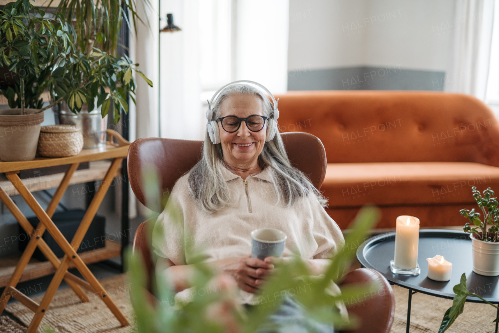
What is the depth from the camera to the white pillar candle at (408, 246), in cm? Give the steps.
Edge pixels: (408, 215), (404, 269)
Physical span across the line of sight ~ 18.0 cm
Apparent span = sqrt((408 - 404)**2 + (269 - 215)**2) = 54 px
Focal length ~ 440 px
Depth = focal length * physical span / apparent span = 440 * 18.0 / 54 = 146.7 cm
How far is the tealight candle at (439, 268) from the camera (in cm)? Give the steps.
Edge pixels: (439, 254), (439, 281)
Physical span across the line of sight ~ 8.5 cm
Apparent span = 281 - 254 = 27 px
Depth = focal length * physical span / apparent span = 440 * 8.5 / 27 = 138.5 cm
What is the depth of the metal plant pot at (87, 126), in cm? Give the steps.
Edge pixels: (55, 121), (107, 121)
Physical span across the line of sight ~ 22.8 cm
Apparent span = 107 - 55 = 52 px
Depth = focal length * physical span / apparent span = 440 * 22.8 / 52 = 192.9 cm
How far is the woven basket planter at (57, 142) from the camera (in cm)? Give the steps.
Edge pixels: (38, 140), (83, 140)
Physical span across the line of sight ~ 17.8 cm
Apparent span = 83 - 38 = 45 px
Depth = focal length * physical span / apparent span = 440 * 17.8 / 45 = 174.0 cm
